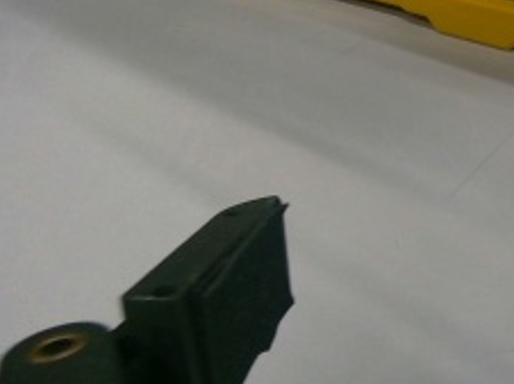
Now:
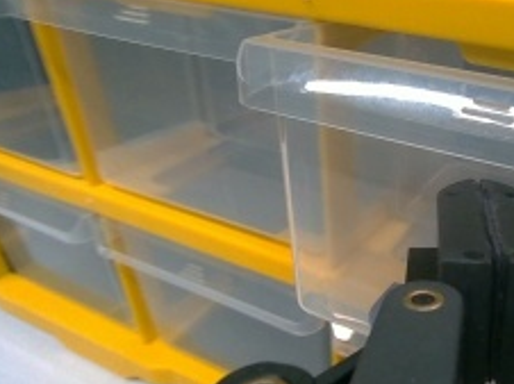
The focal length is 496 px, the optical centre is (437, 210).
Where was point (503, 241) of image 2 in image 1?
out of view
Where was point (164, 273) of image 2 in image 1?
out of view
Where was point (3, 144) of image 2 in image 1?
out of view
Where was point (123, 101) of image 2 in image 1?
out of view
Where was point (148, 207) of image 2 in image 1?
out of view
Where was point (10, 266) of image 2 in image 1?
out of view
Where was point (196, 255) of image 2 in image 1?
out of view
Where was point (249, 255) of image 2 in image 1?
out of view
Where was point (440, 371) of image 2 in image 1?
on the gripper
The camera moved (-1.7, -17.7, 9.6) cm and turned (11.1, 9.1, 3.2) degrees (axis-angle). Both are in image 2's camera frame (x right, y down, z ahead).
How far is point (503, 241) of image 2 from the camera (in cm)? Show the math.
In image 1: out of view, so can't triangulate
Depth ≈ 8.7 cm
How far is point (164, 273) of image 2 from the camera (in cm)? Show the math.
In image 1: out of view, so can't triangulate
Depth ≈ 20.5 cm
